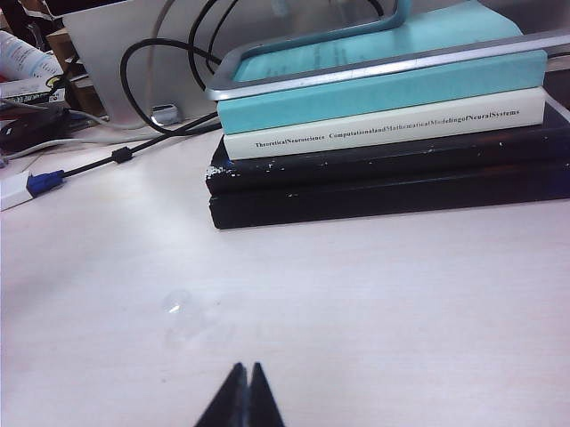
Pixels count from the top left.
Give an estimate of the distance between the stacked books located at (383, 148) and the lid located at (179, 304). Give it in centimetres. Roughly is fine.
approximately 20 cm
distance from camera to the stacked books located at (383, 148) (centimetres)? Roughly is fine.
approximately 32 cm
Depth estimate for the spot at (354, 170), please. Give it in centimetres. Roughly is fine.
approximately 32 cm
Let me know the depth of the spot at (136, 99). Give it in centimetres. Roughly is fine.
approximately 58 cm
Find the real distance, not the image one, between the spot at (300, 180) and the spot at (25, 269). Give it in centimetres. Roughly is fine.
approximately 26 cm
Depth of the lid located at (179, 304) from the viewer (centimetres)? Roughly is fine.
approximately 29 cm
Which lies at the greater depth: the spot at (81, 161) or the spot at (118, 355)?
the spot at (81, 161)
